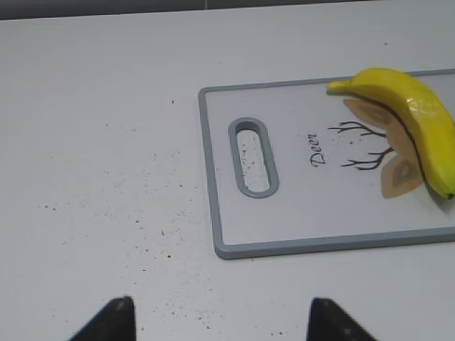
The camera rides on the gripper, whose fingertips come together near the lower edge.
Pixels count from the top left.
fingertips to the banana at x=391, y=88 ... 423 mm.
